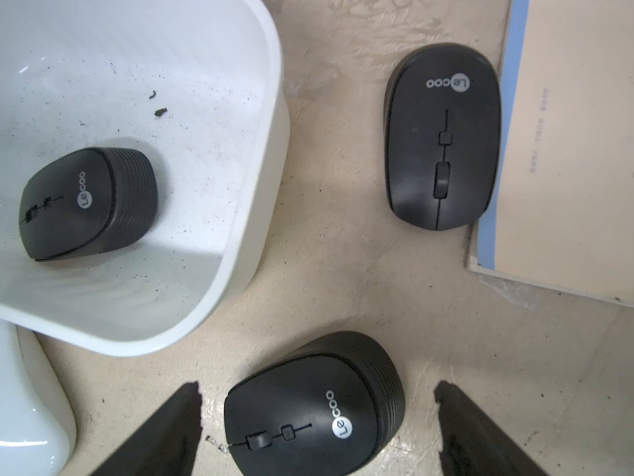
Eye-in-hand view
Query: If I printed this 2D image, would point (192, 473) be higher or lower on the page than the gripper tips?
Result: lower
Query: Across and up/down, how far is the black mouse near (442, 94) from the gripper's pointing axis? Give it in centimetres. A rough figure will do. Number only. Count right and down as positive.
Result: 6, -8
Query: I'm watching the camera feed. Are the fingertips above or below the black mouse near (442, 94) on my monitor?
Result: below
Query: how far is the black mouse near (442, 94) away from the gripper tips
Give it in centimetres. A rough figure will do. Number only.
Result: 14
